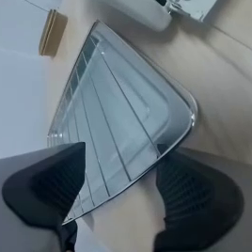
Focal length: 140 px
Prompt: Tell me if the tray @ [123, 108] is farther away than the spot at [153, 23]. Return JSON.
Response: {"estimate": true}

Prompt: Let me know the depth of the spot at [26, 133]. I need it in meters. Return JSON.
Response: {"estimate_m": 0.945}

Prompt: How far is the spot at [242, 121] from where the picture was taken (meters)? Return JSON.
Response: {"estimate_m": 0.088}

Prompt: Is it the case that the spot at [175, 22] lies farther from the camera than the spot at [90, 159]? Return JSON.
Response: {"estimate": false}

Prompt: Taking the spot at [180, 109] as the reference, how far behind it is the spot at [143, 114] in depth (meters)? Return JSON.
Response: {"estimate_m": 0.033}

